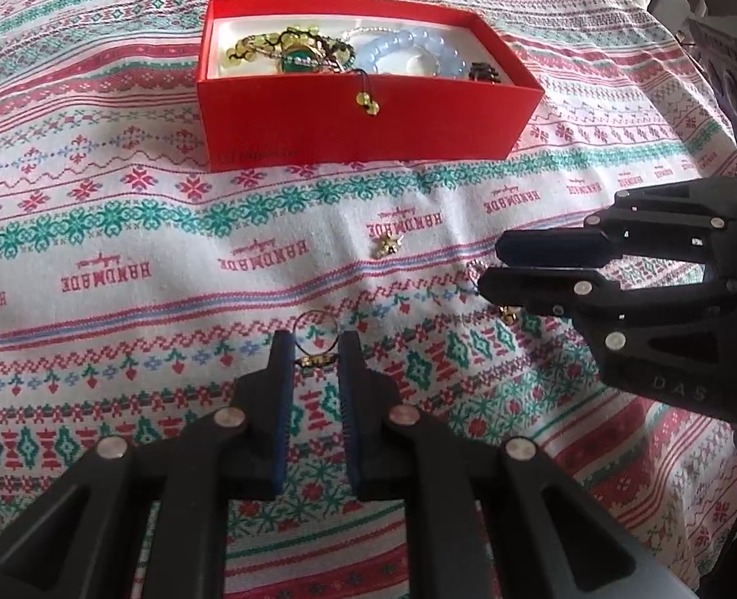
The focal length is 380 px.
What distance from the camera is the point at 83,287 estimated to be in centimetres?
12.3

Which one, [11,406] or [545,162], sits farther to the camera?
[545,162]

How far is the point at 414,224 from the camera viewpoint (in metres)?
0.182

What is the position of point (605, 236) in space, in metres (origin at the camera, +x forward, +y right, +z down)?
(0.139, 0.102, -0.022)

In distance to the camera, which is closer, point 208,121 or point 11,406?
point 11,406

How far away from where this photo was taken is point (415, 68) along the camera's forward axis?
187 mm

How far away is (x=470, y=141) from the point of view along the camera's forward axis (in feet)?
0.645

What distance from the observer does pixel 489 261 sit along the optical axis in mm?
184

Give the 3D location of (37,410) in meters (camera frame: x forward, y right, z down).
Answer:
(0.103, -0.125, 0.050)

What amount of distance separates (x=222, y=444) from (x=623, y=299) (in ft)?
0.408

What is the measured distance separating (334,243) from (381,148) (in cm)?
6.1

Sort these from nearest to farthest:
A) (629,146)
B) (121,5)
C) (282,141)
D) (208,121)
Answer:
1. (208,121)
2. (282,141)
3. (121,5)
4. (629,146)

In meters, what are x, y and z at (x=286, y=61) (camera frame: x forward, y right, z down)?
(0.148, -0.035, -0.108)

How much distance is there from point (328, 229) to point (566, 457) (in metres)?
0.150

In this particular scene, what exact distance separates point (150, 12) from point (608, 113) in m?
0.413

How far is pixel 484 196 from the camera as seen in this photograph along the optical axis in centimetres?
19.9

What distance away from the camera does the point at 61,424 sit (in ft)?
0.346

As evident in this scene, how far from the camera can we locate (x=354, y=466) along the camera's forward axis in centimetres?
7.6

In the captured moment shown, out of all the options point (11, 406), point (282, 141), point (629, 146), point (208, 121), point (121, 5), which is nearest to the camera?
point (11, 406)

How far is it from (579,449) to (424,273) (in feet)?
0.365

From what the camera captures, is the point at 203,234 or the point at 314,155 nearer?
the point at 203,234

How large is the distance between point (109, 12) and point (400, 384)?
331mm

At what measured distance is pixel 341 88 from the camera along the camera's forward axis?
0.476 ft
